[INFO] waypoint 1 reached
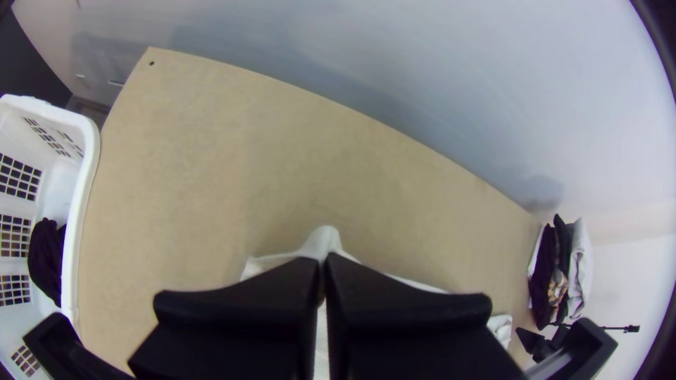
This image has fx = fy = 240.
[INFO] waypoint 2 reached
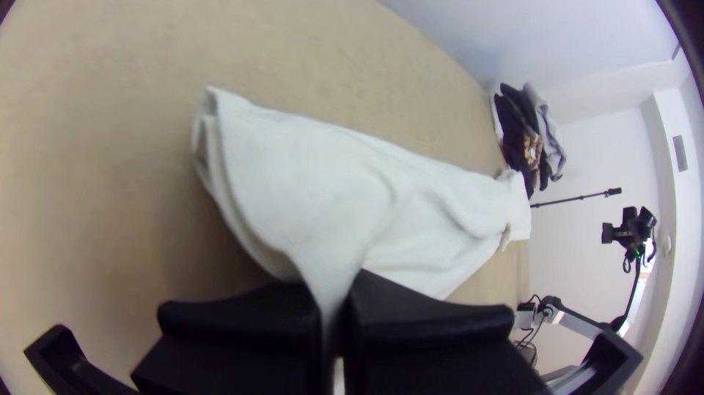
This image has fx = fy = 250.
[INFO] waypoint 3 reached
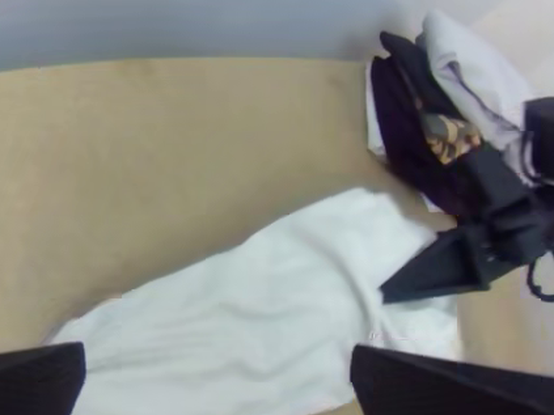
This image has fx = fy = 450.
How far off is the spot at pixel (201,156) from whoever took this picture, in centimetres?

Around 44.8 centimetres.

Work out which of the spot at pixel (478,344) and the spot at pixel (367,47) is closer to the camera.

The spot at pixel (478,344) is nearer the lens.

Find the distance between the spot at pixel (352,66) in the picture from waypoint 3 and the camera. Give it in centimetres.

It's 69.5 centimetres away.

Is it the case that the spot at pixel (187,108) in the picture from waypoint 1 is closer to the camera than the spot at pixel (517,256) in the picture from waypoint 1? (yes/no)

yes

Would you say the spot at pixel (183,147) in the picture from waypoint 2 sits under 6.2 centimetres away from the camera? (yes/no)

no

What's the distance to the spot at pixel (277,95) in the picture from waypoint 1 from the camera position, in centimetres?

That's 27.8 centimetres.

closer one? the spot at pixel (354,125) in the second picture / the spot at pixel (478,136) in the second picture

It looks like the spot at pixel (354,125) in the second picture is nearer.

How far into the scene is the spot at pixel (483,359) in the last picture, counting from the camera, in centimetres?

62.9 centimetres from the camera.

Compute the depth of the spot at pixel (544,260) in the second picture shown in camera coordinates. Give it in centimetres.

112.9 centimetres, roughly.

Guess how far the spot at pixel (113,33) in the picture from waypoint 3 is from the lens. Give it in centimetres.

Maybe 55.7 centimetres.

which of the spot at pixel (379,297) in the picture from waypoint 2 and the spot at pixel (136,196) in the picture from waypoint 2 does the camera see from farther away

The spot at pixel (136,196) in the picture from waypoint 2 is further away.

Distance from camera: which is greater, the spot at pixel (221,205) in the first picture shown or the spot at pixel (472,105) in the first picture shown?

The spot at pixel (472,105) in the first picture shown, it's more distant.

